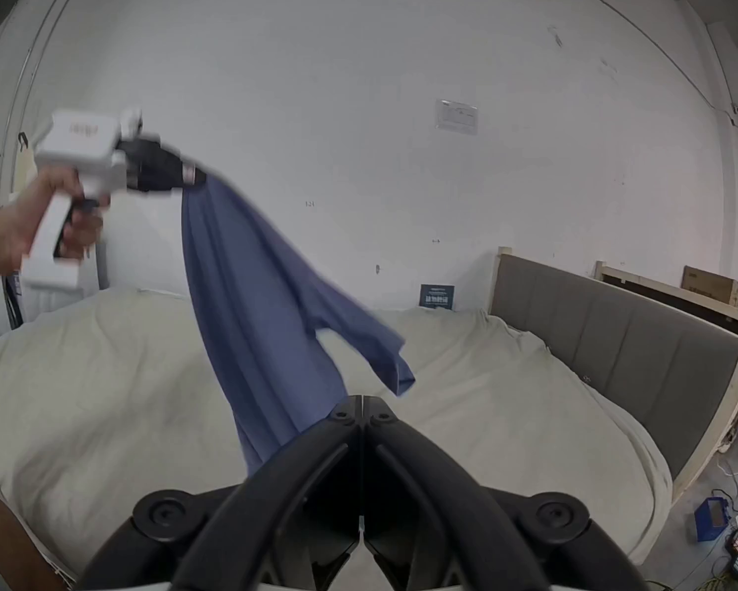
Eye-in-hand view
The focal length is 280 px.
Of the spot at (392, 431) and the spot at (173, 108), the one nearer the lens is the spot at (392, 431).
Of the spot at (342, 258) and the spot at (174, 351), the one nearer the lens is the spot at (174, 351).
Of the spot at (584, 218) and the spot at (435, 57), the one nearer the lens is the spot at (435, 57).
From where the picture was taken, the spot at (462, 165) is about 1218mm away.
